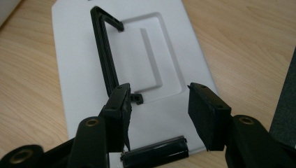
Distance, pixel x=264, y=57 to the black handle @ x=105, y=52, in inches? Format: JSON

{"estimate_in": 8.1}

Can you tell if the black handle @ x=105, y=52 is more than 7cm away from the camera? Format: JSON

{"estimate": true}

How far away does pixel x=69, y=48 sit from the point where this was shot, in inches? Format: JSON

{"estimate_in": 7.9}

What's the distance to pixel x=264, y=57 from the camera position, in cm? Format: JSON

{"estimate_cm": 20.3}

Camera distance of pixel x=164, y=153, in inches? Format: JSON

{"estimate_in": 6.2}

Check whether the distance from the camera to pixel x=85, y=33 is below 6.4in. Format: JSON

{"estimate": false}

